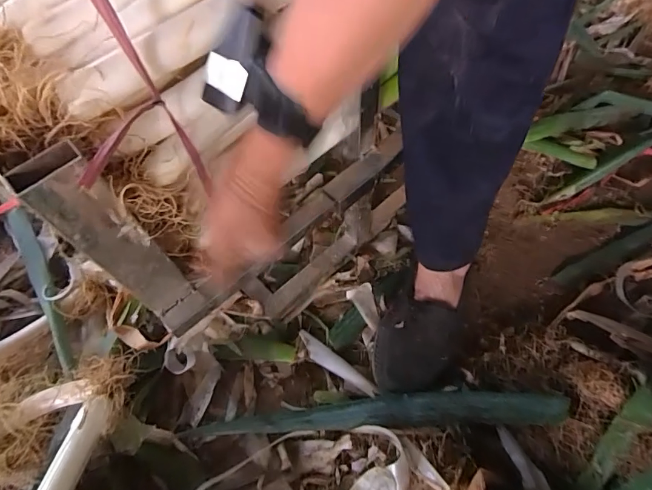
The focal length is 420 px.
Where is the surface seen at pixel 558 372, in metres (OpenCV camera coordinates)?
(0.278, 0.152, 0.501)

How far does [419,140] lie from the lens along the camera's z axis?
1.297 ft

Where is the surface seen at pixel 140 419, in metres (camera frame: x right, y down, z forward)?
(-0.217, 0.204, 0.491)

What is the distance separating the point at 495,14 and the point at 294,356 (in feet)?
1.334

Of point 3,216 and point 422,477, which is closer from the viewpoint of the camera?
point 422,477

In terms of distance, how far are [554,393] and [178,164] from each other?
47.7cm

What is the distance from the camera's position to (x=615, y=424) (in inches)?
16.78

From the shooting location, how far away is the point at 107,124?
0.288 meters

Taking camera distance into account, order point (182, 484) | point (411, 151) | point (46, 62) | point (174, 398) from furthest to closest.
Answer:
1. point (174, 398)
2. point (182, 484)
3. point (411, 151)
4. point (46, 62)

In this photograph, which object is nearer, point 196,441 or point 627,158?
point 196,441

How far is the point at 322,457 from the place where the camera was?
47.4 cm

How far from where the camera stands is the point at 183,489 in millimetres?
465

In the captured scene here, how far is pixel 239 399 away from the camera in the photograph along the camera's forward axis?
52.0 cm

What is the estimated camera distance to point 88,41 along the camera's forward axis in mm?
275

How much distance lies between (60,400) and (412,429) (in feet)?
1.214

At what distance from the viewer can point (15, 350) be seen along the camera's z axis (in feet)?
1.667

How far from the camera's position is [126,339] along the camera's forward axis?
19.71 inches

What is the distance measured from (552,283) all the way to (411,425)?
0.281 m

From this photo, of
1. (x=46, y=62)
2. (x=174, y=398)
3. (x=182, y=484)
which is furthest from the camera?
(x=174, y=398)

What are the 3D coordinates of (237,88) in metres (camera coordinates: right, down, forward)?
(-0.060, -0.105, 0.283)

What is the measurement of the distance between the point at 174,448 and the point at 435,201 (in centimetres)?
40.7

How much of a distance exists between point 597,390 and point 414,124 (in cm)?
34.2

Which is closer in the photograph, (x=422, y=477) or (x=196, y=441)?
(x=422, y=477)
